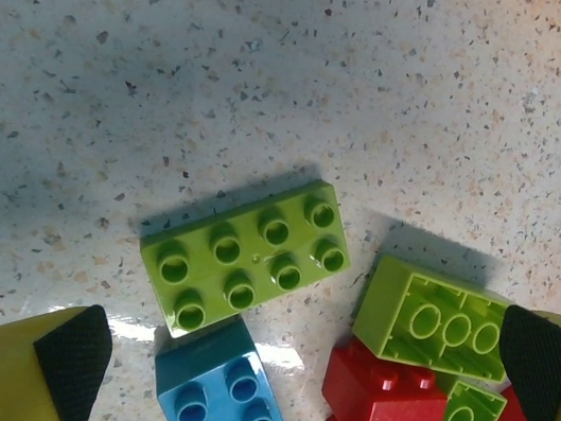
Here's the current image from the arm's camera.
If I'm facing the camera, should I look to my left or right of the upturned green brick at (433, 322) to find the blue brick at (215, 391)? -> right
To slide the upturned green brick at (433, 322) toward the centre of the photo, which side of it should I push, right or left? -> right
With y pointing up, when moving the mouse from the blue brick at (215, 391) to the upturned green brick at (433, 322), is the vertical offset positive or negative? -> positive
